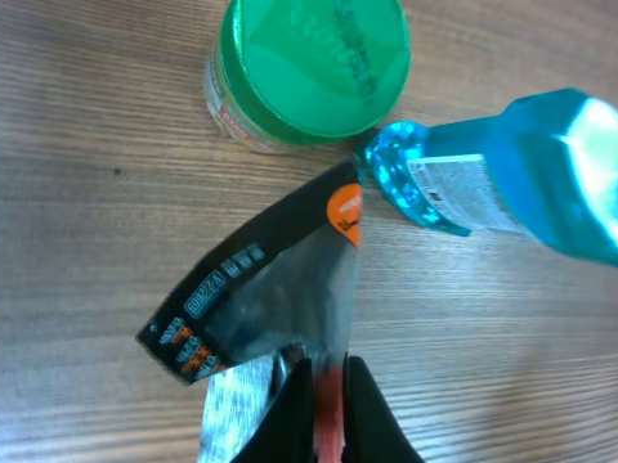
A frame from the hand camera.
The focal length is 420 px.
### Let me know the depth of point (166, 211).
A: 1.224 metres
B: 0.683 metres
C: 0.381 metres
D: 0.213 metres
D: 0.213 metres

### How far is point (489, 85) from me, looking through this camera?
A: 0.154 metres
B: 0.272 metres
C: 0.480 metres
B: 0.272 metres

### I need to know: is point (90, 273) nearer the camera than point (470, 327) is?
A: Yes
B: No
A: Yes

### If you measured from the camera, would point (189, 154) or point (599, 39) be closer?
A: point (189, 154)
B: point (599, 39)
A: point (189, 154)

### Say the depth of point (555, 369).
A: 0.326 metres
B: 0.174 metres
C: 0.093 metres
D: 0.611 metres
A: 0.326 metres

